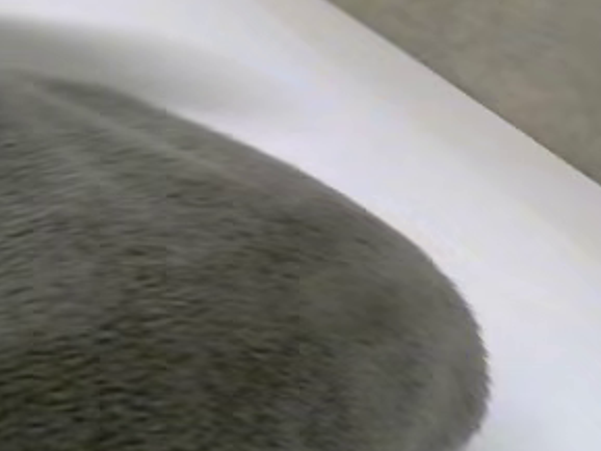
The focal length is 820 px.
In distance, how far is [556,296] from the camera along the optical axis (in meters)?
0.61

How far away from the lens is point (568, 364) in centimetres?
55.0

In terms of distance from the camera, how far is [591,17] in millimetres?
668

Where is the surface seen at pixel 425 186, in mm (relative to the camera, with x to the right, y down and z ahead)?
(99, -32, 654)

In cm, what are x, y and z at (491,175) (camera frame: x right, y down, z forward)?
(16.4, -4.4, 70.6)

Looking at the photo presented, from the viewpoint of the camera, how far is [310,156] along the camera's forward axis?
2.033 feet

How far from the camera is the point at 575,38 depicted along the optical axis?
2.229ft

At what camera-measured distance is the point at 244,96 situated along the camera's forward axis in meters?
0.65

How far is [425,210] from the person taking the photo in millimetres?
633

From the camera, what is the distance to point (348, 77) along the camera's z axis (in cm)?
74.8

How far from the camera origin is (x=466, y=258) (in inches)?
23.73
